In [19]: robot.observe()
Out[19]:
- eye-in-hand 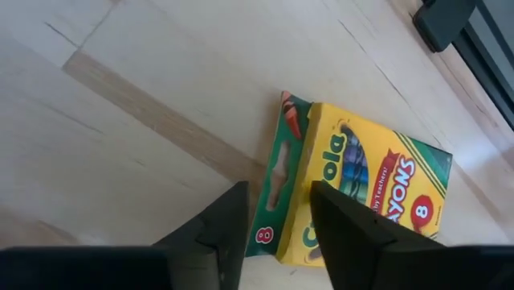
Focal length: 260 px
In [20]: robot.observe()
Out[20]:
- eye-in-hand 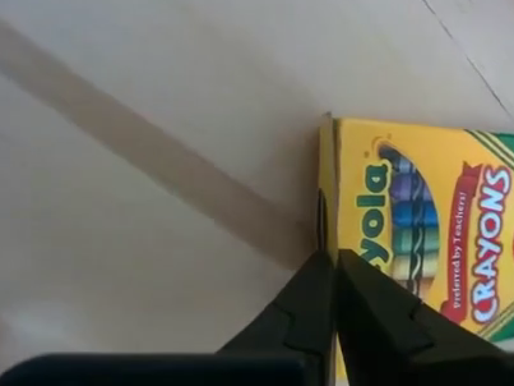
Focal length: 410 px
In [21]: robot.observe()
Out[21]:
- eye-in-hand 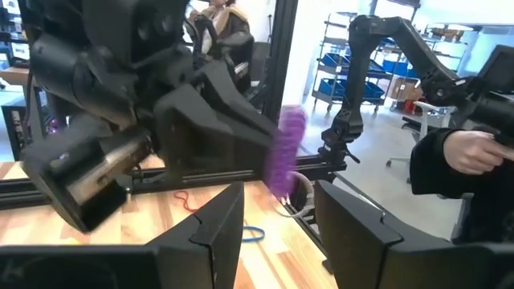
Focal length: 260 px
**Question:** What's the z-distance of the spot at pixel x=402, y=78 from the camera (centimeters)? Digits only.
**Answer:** 509.4

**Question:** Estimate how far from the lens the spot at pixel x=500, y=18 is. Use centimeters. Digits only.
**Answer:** 420.1

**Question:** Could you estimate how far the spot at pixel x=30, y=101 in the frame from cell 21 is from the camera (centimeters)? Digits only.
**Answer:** 151.6

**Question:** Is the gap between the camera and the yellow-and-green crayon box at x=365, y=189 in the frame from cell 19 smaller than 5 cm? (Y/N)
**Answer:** N

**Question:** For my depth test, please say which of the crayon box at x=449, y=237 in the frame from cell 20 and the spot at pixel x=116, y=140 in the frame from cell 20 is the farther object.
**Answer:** crayon box at x=449, y=237 in the frame from cell 20

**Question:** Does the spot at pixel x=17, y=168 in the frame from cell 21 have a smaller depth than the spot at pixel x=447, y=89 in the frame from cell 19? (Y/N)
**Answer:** N

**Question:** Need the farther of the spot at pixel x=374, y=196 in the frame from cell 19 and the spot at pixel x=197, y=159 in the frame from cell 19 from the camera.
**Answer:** spot at pixel x=374, y=196 in the frame from cell 19

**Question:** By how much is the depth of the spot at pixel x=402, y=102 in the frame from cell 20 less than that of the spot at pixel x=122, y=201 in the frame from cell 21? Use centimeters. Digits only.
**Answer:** 3.1

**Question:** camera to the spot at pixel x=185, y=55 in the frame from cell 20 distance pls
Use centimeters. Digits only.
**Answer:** 10.3

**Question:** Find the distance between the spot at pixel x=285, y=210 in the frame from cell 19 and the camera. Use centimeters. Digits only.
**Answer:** 11.3

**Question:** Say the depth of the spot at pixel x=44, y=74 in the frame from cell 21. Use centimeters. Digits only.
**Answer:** 19.0

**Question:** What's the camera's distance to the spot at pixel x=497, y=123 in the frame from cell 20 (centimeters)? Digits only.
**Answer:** 13.8

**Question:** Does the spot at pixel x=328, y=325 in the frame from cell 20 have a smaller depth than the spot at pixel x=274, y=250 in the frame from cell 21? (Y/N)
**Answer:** Y

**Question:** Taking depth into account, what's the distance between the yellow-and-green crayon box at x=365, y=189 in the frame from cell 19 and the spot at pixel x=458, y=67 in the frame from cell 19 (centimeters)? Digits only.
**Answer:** 10.9

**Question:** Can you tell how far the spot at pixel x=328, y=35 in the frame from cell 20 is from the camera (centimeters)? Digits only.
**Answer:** 11.4

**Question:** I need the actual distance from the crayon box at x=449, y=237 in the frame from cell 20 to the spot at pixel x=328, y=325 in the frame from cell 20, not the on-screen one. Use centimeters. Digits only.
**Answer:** 7.3

